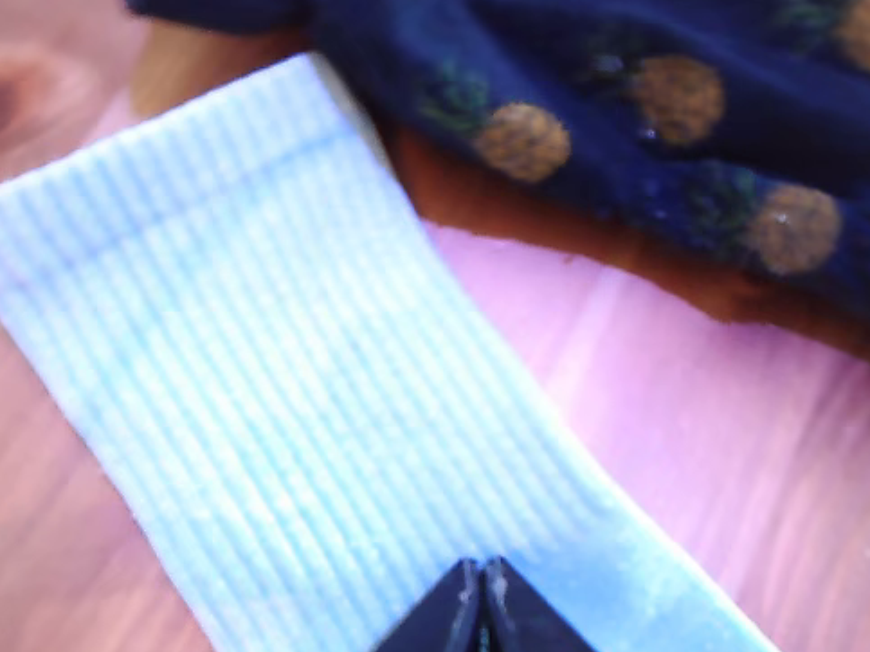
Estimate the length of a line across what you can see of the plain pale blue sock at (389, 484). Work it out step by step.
Actual size ≈ 6.6 cm
Opposite edges: (205, 631), (528, 374)
Apparent size = √((528 - 205)² + (631 - 374)²) = 413 px
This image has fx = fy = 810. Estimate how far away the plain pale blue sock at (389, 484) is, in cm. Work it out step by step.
Depth = focal length × actual size / apparent size = 810 × 6.6 / 413 = 12.9 cm
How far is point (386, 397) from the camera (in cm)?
13.7
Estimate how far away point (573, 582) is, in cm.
13.2
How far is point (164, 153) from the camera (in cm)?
13.9
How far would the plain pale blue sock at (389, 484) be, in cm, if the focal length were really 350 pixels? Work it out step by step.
Depth = focal length × actual size / apparent size = 350 × 6.6 / 413 = 5.6 cm
